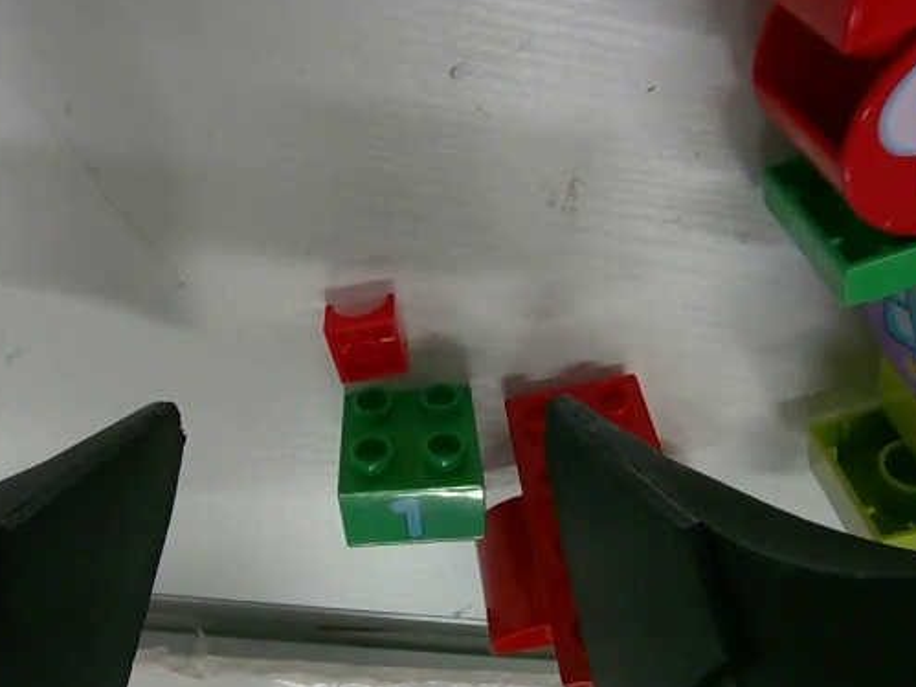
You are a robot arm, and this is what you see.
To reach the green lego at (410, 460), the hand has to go right.
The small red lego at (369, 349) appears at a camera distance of six inches.
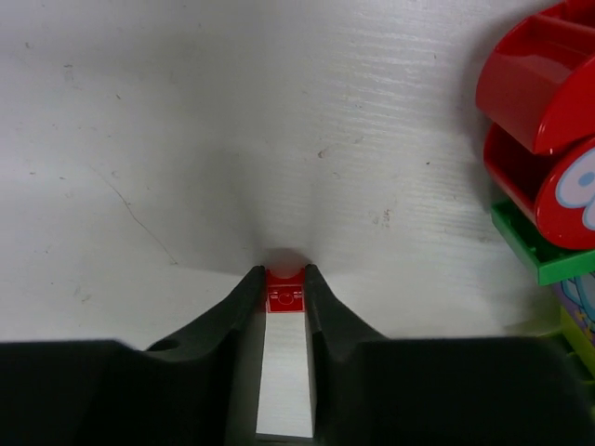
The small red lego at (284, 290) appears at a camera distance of six inches.
